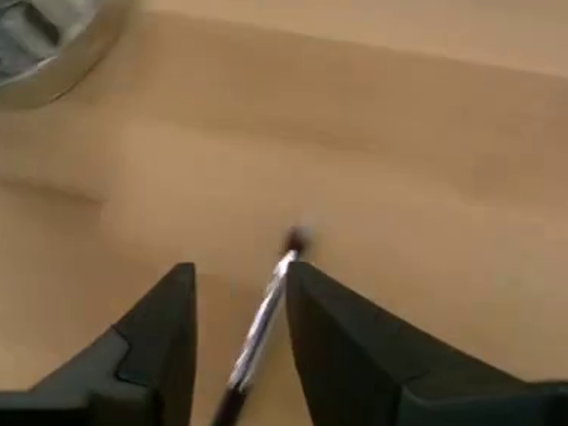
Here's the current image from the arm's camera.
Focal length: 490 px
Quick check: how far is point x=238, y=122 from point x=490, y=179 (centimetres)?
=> That's roughly 8.0 cm.
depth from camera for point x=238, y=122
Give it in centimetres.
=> Maybe 16.8 cm.
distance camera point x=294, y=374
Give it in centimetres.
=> It's about 15.1 cm away.
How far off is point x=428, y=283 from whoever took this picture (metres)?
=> Somewhere near 0.154 m.
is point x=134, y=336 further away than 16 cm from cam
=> nope
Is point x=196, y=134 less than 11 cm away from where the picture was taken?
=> nope
